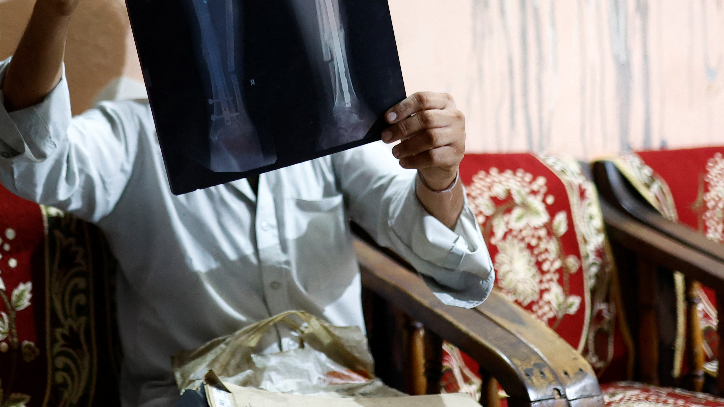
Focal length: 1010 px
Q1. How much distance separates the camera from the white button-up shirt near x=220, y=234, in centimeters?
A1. ~123.4cm.

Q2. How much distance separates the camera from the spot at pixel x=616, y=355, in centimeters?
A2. ~156.0cm.

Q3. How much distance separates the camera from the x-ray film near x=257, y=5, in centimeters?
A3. ~105.3cm.

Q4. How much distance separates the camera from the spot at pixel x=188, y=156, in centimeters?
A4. ~104.8cm.

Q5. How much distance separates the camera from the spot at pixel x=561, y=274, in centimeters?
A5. ~150.8cm.

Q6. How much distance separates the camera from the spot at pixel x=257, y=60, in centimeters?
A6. ~105.7cm.

